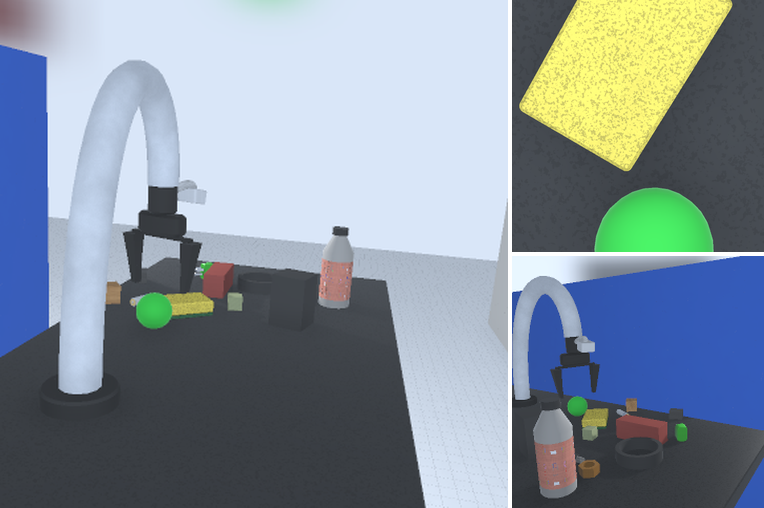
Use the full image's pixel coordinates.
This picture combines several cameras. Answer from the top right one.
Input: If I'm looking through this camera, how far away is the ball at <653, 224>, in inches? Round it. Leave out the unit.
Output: 6
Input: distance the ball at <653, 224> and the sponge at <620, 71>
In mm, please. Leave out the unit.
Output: 69
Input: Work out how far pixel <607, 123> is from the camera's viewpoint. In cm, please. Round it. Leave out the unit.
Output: 17
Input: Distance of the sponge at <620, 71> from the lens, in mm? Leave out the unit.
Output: 163
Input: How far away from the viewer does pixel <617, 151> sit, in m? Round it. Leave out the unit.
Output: 0.17
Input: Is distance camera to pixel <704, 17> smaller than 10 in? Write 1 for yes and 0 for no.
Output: 1
